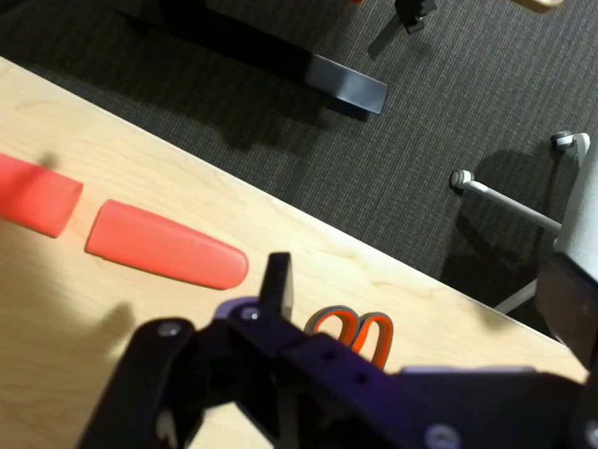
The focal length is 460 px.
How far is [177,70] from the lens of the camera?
1.155 metres

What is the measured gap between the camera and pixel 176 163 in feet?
1.227

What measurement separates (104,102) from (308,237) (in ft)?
3.064

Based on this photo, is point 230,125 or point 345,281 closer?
point 345,281

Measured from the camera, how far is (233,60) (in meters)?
1.170

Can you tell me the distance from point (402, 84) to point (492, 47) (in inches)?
11.36

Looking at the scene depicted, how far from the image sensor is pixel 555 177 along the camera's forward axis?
1.261 metres

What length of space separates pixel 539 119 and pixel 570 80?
0.153m

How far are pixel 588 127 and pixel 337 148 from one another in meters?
0.748

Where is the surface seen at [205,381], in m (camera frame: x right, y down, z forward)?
(-0.023, 0.039, 0.114)

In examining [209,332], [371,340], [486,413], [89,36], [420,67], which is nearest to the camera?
[486,413]

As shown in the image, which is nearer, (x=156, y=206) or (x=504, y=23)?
(x=156, y=206)

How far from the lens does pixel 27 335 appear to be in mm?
357

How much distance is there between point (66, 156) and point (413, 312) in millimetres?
310

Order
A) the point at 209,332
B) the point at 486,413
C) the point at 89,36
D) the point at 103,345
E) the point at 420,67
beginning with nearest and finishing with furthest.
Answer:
1. the point at 486,413
2. the point at 209,332
3. the point at 103,345
4. the point at 89,36
5. the point at 420,67

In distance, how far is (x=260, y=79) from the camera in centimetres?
117.7

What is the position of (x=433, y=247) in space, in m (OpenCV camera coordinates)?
(0.372, 0.064, 1.234)

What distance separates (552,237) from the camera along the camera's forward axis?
1.261 meters

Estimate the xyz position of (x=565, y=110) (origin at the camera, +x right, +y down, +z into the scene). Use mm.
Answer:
(766, -329, 1264)

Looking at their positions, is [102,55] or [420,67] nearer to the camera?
[102,55]

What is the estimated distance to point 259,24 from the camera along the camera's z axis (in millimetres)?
1170

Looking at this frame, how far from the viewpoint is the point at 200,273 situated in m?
0.357

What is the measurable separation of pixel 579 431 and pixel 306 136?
1.154 m
